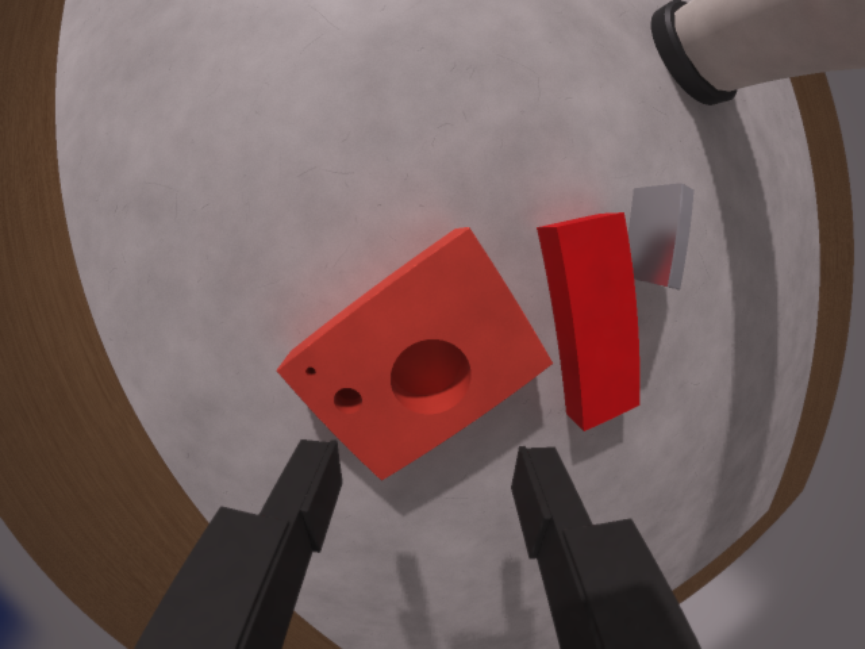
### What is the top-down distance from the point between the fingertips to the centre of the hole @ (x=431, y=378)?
0.6 inches

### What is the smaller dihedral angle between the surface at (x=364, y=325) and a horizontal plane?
0°

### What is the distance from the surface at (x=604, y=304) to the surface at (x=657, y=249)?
1.8 inches

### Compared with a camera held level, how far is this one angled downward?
74°

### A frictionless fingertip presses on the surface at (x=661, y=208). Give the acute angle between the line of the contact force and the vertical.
90°

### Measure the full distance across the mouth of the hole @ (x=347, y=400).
0.5 inches

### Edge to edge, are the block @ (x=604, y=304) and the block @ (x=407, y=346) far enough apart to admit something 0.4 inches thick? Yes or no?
yes

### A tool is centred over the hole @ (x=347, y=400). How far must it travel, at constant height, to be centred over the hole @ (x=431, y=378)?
1.6 inches

